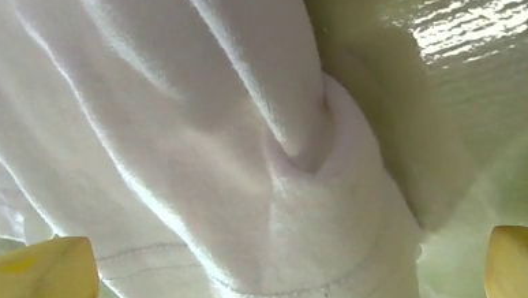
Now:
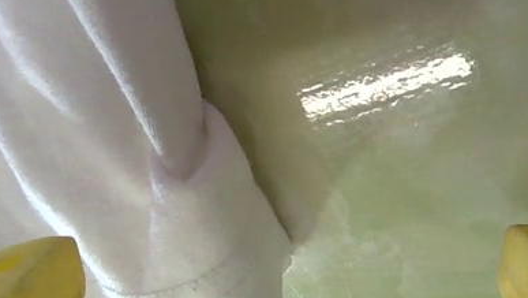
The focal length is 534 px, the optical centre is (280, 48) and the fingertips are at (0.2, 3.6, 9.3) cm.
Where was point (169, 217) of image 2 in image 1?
[295, 214]
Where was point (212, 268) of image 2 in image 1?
[345, 273]
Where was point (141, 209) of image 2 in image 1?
[256, 200]
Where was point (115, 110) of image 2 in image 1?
[223, 88]
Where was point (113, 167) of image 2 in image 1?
[222, 151]
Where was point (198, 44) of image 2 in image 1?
[318, 4]
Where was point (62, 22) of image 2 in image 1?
out of view
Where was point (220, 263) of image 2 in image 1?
[355, 266]
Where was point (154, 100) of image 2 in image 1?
[271, 78]
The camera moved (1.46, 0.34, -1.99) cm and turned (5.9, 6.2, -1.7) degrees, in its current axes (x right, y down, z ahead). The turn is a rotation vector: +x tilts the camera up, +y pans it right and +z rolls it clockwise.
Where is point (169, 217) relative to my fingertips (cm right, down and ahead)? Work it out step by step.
Same point in image 1: (295, 214)
Lens distortion: small
Corrected for the turn = (295, 214) rotated by (-5.9, -6.2, 1.7) degrees = (231, 277)
Parallax in x = 231 - 169 = 62 px
Pixels from centre = 231 - 280 = -49 px
Depth = (focal length * move right - pixels from centre * move ahead) / parallax = (534 * 1.46 - (-49) * (-1.99)) / 62 = (779.64 - 97.51) / 62 = 682.13 / 62 = 11.0 cm
Right of the camera = (x - centre x) * depth / focal length = (169 - 280) * 11.0 / 534 = -2.3 cm
Down from the camera = (y - centre y) * depth / focal length = (217 - 48) * 11.0 / 534 = 3.5 cm
Offset = (right, down, depth) - fingertips = (-2.3, 3.5, 11.0) - (0.2, 3.6, 9.3) = (-2.5, -0.1, 1.7) cm
Between the fingers? no
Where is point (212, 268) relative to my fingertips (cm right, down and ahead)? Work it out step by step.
Same point in image 1: (345, 273)
Lens distortion: small
Corrected for the turn = (345, 273) rotated by (-5.9, -6.2, 1.7) degrees = (281, 340)
Parallax in y = 340 - 268 = 72 px
Pixels from centre = 340 - 48 = 292 px
Depth = (focal length * move down - pixels from centre * move ahead) / parallax = (534 * 0.34 - 292 * (-1.99)) / 72 = (181.56 - (-581.08)) / 72 = 762.64 / 72 = 10.6 cm
Right of the camera = (x - centre x) * depth / focal length = (212 - 280) * 10.6 / 534 = -1.3 cm
Down from the camera = (y - centre y) * depth / focal length = (268 - 48) * 10.6 / 534 = 4.4 cm
Offset = (right, down, depth) - fingertips = (-1.3, 4.4, 10.6) - (0.2, 3.6, 9.3) = (-1.5, 0.8, 1.3) cm
Between the fingers? maybe
